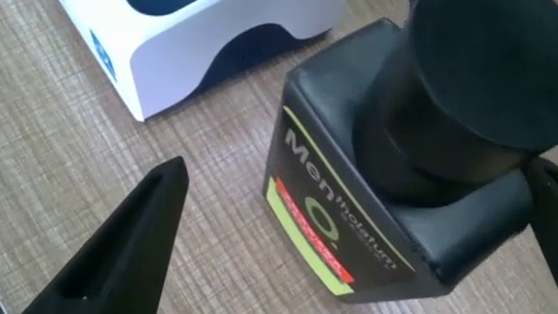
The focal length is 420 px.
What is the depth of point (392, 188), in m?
0.090
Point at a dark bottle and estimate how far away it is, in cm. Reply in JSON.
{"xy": [436, 101], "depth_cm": 6.2}
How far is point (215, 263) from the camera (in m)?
0.178
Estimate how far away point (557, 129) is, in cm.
6.3
